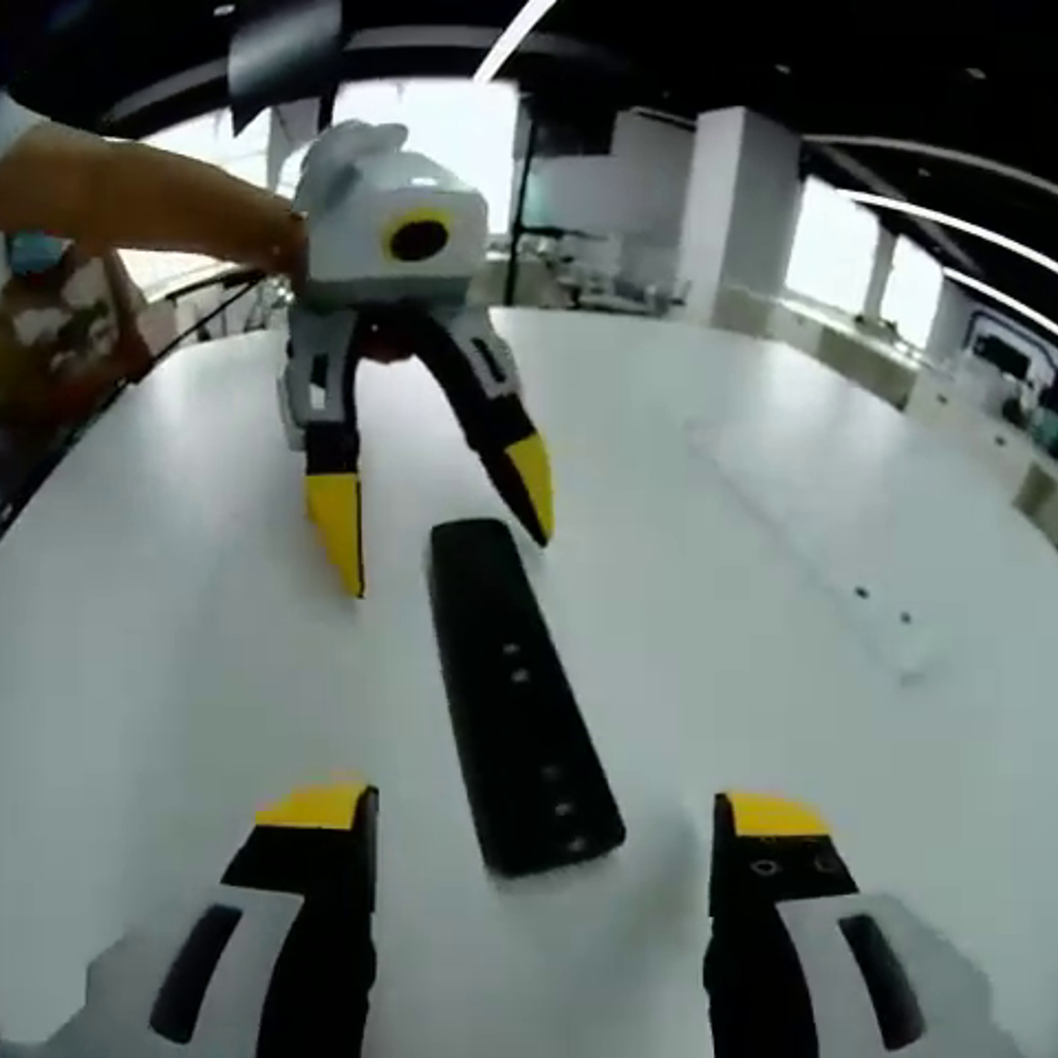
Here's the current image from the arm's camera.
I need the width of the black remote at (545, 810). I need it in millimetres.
About 41 millimetres.
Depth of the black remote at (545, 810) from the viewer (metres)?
I'd estimate 0.120 metres.
